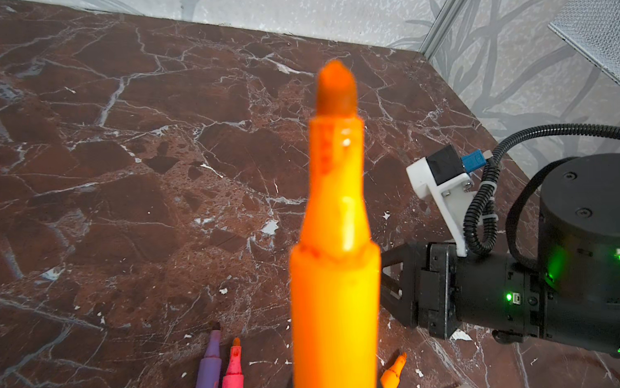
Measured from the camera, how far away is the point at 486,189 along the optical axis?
0.664 feet

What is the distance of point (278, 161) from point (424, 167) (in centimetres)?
18.8

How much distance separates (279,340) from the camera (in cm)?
24.1

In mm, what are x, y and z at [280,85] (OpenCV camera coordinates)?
(-44, -159, 459)

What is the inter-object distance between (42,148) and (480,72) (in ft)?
2.68

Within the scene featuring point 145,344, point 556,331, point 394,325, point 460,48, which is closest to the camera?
point 556,331

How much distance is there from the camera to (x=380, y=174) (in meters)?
0.41

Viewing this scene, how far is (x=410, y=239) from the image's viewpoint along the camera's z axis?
1.155 feet

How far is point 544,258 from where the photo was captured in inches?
5.89

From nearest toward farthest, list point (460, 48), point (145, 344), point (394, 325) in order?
point (145, 344) < point (394, 325) < point (460, 48)

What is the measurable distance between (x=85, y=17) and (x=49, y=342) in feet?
1.28

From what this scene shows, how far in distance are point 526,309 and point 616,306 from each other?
4.6 centimetres

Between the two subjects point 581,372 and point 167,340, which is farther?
point 581,372

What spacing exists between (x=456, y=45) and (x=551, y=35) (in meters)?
0.21

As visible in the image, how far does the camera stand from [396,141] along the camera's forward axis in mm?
471

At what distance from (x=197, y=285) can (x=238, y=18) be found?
0.47 metres

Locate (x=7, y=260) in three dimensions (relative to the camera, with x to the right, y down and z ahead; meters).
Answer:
(-0.223, 0.047, 0.227)

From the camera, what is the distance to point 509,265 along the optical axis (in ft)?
0.62

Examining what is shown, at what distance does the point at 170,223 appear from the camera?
0.909ft

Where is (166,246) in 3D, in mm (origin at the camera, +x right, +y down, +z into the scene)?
(-129, 46, 264)

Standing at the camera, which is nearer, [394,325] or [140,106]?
[394,325]

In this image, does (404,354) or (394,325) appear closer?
(404,354)

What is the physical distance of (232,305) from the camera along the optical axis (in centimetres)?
24.8
